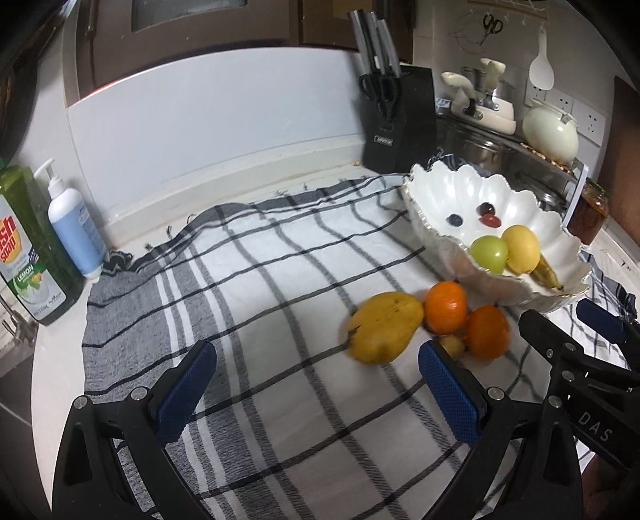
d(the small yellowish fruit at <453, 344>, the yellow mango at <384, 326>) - 6 cm
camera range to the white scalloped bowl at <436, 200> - 32 cm
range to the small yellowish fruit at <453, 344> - 17 cm
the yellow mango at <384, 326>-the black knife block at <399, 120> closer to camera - the yellow mango
